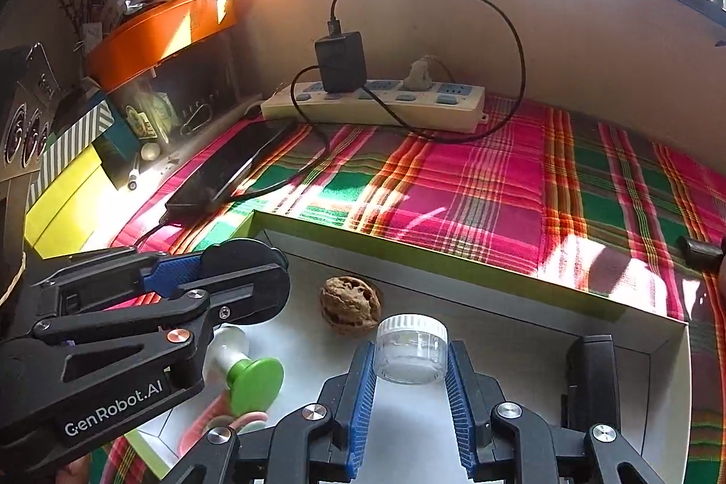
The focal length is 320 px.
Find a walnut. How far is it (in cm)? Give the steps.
Pixel: (350, 303)
Opposite edges: (320, 305), (381, 307)
Size in pixels = √((381 - 320)² + (307 - 305)²) = 61 px
Real size ≈ 2.8 cm
Distance from the camera = focal length · real size / size in pixels = 320 · 2.8 / 61 = 14.7 cm
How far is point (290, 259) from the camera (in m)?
0.188
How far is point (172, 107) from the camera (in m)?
0.312
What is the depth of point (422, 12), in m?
0.287
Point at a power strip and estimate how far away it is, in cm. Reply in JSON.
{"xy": [453, 108], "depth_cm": 26.2}
